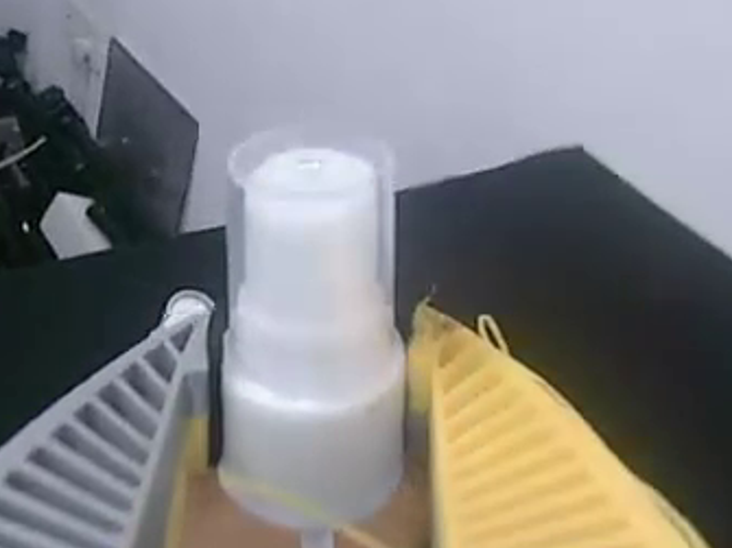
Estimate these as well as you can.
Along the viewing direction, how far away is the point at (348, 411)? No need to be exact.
125 mm

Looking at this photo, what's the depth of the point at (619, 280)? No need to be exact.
696 mm

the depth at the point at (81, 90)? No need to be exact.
1607 mm

